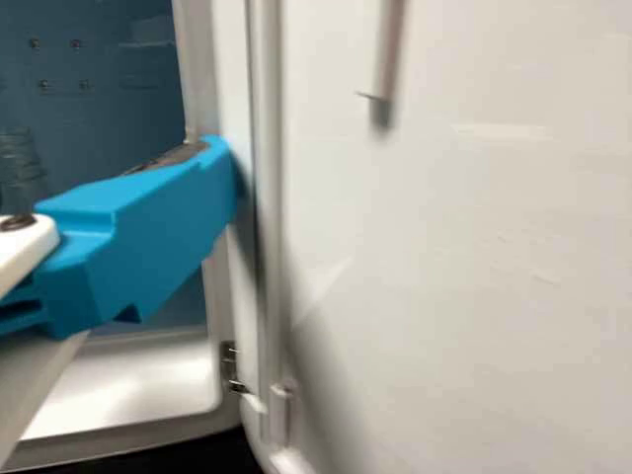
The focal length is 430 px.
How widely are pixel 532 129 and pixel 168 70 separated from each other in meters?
0.34

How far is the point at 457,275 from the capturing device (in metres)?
0.11

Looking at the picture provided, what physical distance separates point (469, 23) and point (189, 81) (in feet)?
0.42

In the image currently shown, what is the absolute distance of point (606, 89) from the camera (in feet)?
0.24

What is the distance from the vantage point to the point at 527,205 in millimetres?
88

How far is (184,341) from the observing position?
1.030 feet

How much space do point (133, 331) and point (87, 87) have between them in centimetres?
20.0

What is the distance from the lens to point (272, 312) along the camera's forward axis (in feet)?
0.62

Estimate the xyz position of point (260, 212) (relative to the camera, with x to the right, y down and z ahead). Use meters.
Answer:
(-0.021, -0.010, 0.172)

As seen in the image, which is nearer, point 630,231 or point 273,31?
point 630,231

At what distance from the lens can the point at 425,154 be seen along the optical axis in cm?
10.6

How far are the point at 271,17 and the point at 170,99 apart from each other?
261mm

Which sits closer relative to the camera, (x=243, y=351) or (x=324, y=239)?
(x=324, y=239)

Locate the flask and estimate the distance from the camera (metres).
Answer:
(15,163), 0.298 metres

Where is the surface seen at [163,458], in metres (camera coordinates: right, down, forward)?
(-0.089, 0.133, 0.261)

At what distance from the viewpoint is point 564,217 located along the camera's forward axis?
0.273ft

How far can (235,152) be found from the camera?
0.18 m

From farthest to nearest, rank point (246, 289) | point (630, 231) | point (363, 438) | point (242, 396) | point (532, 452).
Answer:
point (242, 396), point (246, 289), point (363, 438), point (532, 452), point (630, 231)
